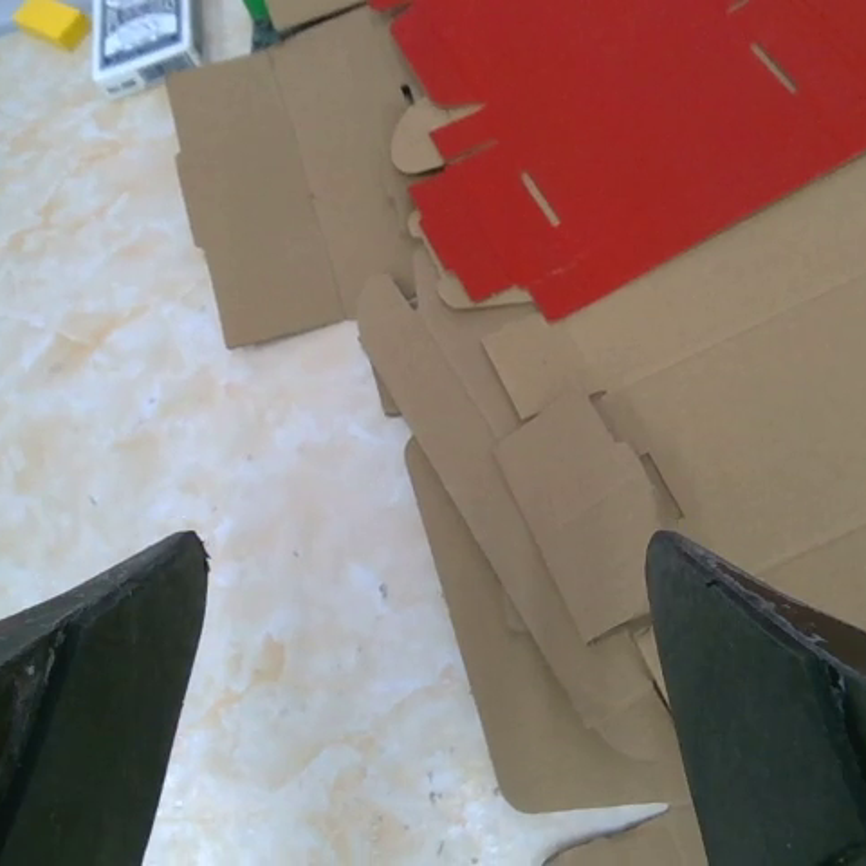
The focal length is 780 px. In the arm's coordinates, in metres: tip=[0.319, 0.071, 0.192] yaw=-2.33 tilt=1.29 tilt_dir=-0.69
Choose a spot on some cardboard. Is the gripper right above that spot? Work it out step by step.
Cardboard: pixel (560, 767)
Spot straight below the gripper: (536, 664)
Error right in the image ≈ 0.006 m
Error up in the image ≈ -0.037 m
Image right, in the arm's axes = (cos(yaw), sin(yaw)) = (cos(-2.33), sin(-2.33)) = (-0.688, -0.725)
Image up, in the arm's axes = (-sin(yaw), cos(yaw)) = (0.725, -0.688)
Move = error right * image right + error up * image up = 0.006 * (-0.688, -0.725) + (-0.037) * (0.725, -0.688) = (-0.031, 0.021) m
Goal = tip + move = (0.319, 0.071) + (-0.031, 0.021) = (0.288, 0.092) m
Length of the move = sqrt((-0.031)^2 + 0.021^2) = 0.037 m
Lined up (within 0.02 m)? 0.037 >= 0.02, so no
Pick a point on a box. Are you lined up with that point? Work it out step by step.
Box: pixel (145, 40)
Spot straight below the gripper: (536, 664)
Error right in the image ≈ -0.211 m
Error up in the image ≈ 0.361 m
Image right, in the arm's axes = (cos(yaw), sin(yaw)) = (cos(-2.33), sin(-2.33)) = (-0.688, -0.725)
Image up, in the arm's axes = (-sin(yaw), cos(yaw)) = (0.725, -0.688)
Move = error right * image right + error up * image up = -0.211 * (-0.688, -0.725) + 0.361 * (0.725, -0.688) = (0.407, -0.095) m
Goal = tip + move = (0.319, 0.071) + (0.407, -0.095) = (0.726, -0.024) m
Length of the move = sqrt(0.407^2 + (-0.095)^2) = 0.418 m
Lined up (within 0.02 m)? 0.418 >= 0.02, so no
